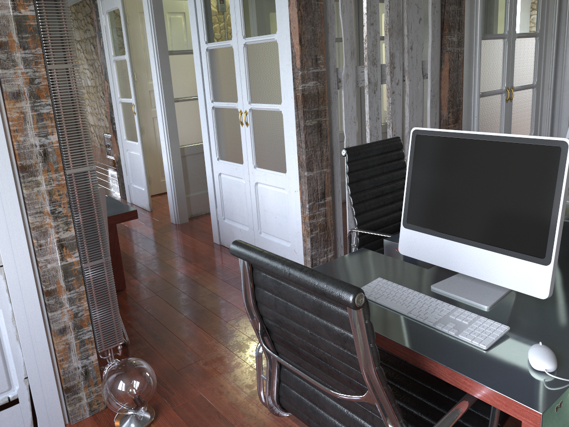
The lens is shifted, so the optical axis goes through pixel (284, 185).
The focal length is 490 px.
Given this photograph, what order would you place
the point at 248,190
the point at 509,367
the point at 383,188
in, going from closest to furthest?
1. the point at 509,367
2. the point at 383,188
3. the point at 248,190

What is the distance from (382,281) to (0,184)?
1.41m

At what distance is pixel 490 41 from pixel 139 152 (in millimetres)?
3453

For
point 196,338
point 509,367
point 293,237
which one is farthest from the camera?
point 293,237

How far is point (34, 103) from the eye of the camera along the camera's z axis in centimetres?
183

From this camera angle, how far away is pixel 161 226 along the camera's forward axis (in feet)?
15.4

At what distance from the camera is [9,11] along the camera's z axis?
174cm

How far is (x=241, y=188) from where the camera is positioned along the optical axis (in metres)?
3.70

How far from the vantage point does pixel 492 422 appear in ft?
4.04

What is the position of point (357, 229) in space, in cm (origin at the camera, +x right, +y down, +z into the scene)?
(34, 20, 230)

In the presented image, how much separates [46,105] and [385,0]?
1.96 metres

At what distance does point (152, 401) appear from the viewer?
2225mm

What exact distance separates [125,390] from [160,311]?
1112mm

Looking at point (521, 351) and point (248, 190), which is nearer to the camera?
point (521, 351)

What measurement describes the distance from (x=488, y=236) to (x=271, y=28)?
2101 mm

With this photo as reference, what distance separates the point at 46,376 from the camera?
2.02m

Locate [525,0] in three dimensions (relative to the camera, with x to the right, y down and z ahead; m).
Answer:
(1.88, -1.45, 3.85)

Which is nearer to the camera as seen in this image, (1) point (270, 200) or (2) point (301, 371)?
(2) point (301, 371)

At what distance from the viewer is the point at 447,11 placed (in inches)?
125

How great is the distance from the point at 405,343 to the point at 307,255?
1509 millimetres

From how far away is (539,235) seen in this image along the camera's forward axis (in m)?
1.28

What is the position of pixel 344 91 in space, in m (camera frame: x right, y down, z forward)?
(0.34, -0.53, 2.75)

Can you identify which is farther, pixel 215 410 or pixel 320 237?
pixel 320 237
